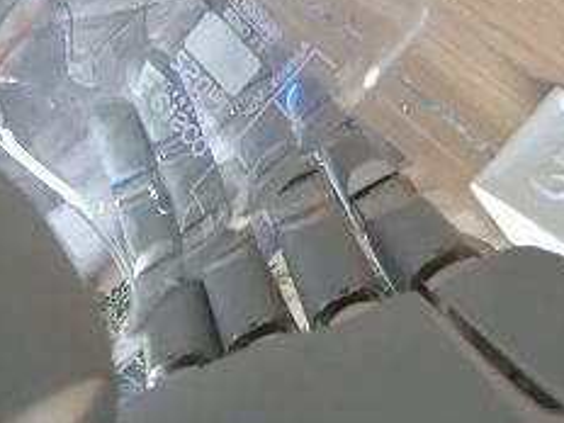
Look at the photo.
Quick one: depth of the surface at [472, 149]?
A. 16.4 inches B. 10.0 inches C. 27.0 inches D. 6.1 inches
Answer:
A
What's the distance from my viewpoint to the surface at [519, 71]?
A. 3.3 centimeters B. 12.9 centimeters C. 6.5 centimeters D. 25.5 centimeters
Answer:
D
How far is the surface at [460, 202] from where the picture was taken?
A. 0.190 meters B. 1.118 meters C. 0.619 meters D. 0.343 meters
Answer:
C
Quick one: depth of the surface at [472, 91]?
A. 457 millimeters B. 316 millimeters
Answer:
B
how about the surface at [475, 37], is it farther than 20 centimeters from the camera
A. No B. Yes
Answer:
B
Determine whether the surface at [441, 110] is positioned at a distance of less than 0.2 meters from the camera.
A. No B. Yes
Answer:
A
